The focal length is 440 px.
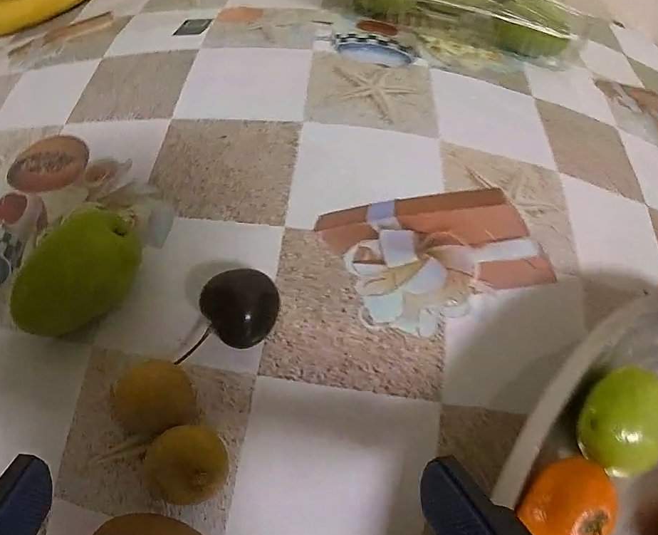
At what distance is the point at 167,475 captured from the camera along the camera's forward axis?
11.0 centimetres

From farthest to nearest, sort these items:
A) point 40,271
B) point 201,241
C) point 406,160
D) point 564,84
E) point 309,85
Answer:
1. point 564,84
2. point 309,85
3. point 406,160
4. point 201,241
5. point 40,271

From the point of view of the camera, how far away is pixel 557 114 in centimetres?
22.5

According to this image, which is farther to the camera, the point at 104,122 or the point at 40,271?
the point at 104,122

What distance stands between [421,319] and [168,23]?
249 millimetres

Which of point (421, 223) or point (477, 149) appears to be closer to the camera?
point (421, 223)

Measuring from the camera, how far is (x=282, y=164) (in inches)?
7.47

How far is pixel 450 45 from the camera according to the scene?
246 millimetres

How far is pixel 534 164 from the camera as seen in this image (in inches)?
7.93

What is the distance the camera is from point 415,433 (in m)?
0.140

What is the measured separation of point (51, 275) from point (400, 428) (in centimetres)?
13.2

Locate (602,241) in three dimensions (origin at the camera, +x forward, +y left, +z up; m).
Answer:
(0.184, -0.135, 0.018)

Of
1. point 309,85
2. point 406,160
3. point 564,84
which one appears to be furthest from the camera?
point 564,84

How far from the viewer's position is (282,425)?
138mm

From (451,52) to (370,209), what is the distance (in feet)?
0.465

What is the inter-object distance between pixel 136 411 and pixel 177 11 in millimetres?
275

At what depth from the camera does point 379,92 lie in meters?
0.216

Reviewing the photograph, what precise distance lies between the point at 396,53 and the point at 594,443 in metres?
0.219

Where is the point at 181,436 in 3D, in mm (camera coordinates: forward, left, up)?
(116, 43, -50)

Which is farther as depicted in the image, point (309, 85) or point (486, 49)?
point (486, 49)

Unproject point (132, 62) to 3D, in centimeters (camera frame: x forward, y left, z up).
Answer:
(22.9, 11.1, 13.1)

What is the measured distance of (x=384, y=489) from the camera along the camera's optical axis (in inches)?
5.13

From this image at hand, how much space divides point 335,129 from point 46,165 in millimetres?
148
